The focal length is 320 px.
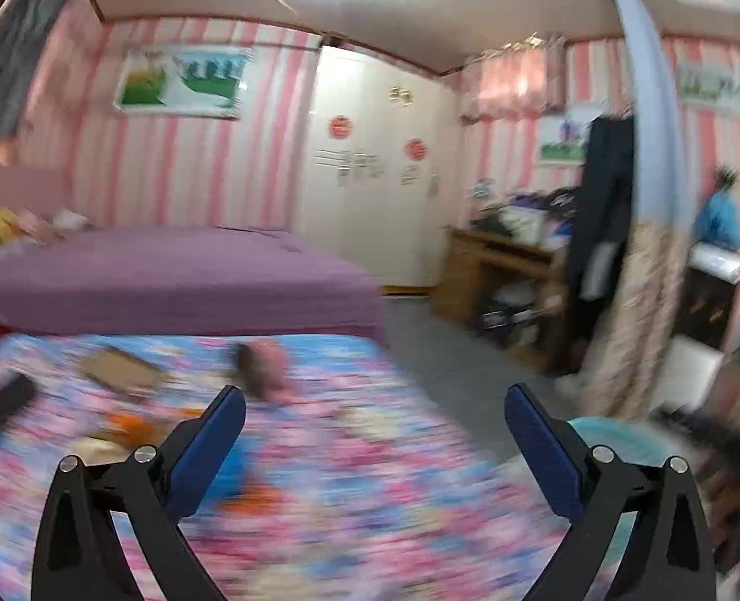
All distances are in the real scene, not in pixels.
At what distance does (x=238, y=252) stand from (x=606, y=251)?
1759mm

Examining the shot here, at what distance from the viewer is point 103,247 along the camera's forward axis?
115.3 cm

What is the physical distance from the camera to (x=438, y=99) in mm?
2596

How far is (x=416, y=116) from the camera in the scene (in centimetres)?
255.6

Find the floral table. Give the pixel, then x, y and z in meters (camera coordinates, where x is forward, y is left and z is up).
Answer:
[348,512], at (0.234, 0.020, -0.187)

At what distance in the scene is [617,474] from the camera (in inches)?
2.02

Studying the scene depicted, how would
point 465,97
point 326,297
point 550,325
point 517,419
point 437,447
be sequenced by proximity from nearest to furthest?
point 517,419 < point 437,447 < point 326,297 < point 550,325 < point 465,97

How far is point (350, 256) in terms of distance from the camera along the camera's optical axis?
104.90 inches

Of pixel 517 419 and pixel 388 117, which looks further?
pixel 388 117

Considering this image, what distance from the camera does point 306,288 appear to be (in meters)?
1.10

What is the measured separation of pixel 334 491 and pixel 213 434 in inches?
8.87

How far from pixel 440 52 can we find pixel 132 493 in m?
3.75

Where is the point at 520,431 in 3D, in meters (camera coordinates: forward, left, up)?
(0.094, -0.051, -0.045)

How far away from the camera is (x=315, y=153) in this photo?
226.4cm

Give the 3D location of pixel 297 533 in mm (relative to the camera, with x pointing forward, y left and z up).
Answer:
(204, 60, -191)

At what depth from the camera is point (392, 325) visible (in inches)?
86.26

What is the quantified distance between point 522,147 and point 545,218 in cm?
81.9

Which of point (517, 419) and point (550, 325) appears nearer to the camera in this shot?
point (517, 419)
